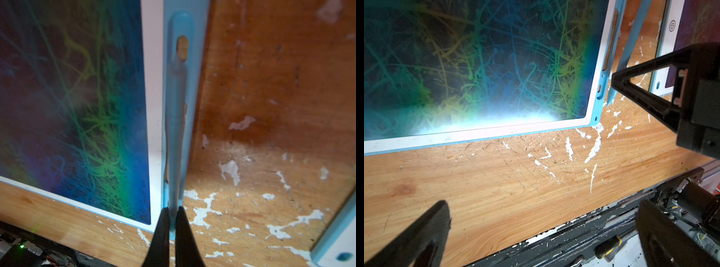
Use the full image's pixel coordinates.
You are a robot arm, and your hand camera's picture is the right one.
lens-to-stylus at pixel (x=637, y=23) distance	21 centimeters
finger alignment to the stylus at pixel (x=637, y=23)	right: 11 centimeters; up: 7 centimeters
